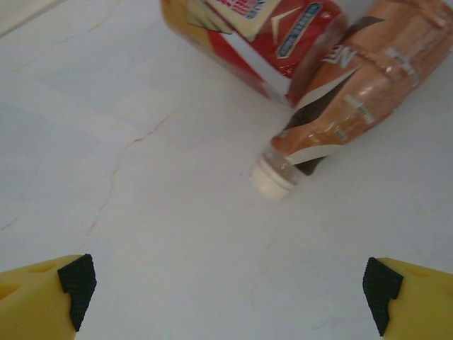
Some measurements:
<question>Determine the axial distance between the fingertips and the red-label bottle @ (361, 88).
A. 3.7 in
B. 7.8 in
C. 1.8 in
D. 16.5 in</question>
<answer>A. 3.7 in</answer>
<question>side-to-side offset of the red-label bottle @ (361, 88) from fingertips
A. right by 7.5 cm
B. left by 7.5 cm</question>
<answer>A. right by 7.5 cm</answer>
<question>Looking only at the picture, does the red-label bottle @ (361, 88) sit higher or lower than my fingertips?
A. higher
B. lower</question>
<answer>A. higher</answer>
